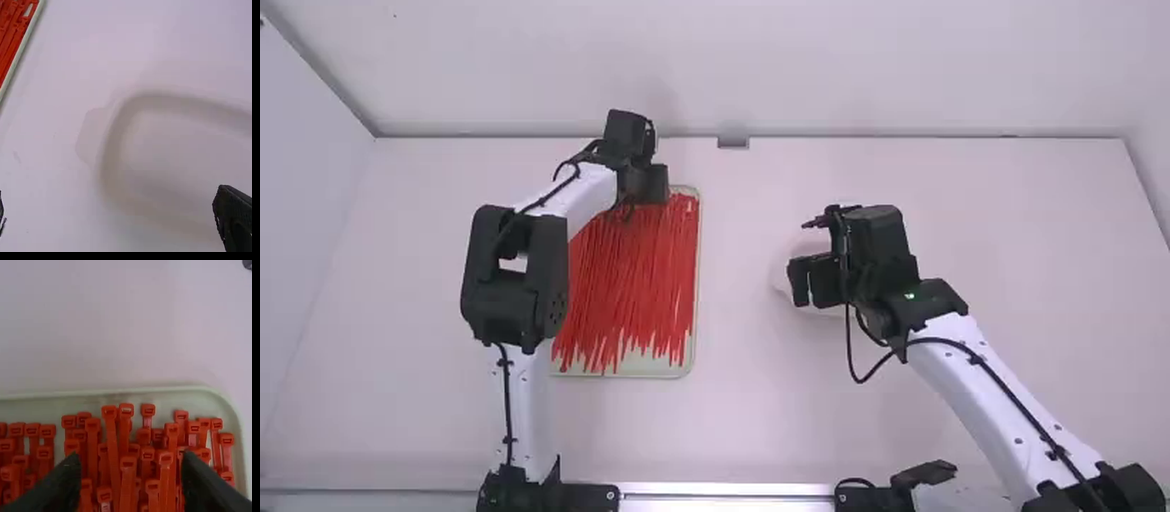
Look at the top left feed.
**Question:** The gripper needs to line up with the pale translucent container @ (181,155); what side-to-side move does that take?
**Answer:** Maybe 8.1 centimetres to the right.

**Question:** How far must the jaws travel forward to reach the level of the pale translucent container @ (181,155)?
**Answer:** Roughly 13.8 centimetres ahead of the tips.

